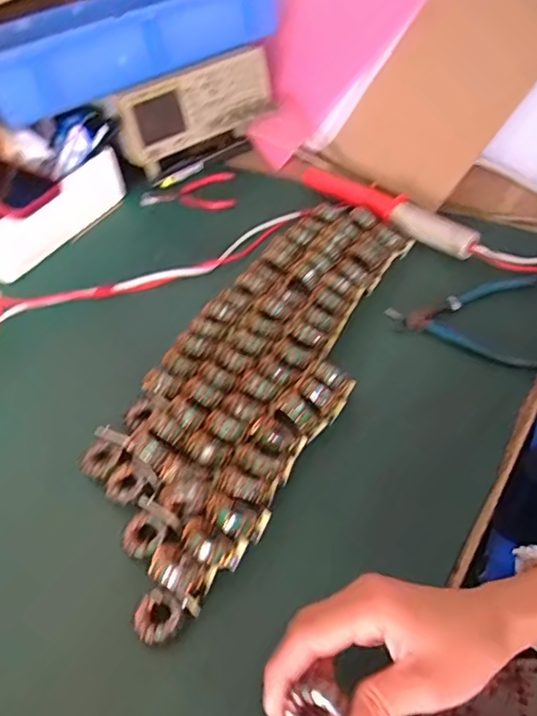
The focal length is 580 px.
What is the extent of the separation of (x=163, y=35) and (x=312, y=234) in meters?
0.318

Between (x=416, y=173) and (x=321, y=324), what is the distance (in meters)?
1.063

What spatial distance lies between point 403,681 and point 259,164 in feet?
2.206

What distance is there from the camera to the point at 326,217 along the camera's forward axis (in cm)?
65.6

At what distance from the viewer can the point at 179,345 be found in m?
0.534

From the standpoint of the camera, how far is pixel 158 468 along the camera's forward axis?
0.453m

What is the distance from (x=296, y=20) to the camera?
105.5 centimetres

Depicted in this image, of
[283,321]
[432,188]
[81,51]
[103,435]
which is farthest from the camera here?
[432,188]

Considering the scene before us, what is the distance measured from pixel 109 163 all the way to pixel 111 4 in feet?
1.148

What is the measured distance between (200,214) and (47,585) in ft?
1.698

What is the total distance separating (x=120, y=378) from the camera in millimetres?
748

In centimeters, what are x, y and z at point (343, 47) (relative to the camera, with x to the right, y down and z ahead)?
(13.0, -53.9, 100.7)

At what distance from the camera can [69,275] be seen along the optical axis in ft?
2.346

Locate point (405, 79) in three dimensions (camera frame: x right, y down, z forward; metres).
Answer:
(0.270, -0.547, 1.140)

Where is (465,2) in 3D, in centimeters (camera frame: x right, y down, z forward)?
(27.5, -49.5, 80.8)

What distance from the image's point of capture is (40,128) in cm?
75.4

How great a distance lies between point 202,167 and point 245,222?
122 mm

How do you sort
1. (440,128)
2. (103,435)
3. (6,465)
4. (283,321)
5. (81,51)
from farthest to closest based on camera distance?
(440,128) > (6,465) > (81,51) > (283,321) > (103,435)

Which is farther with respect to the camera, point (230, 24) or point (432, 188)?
point (432, 188)

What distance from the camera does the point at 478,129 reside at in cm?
114.3

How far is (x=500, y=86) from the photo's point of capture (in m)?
0.971

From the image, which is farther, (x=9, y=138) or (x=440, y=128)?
(x=440, y=128)

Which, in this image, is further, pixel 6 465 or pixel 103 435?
pixel 6 465
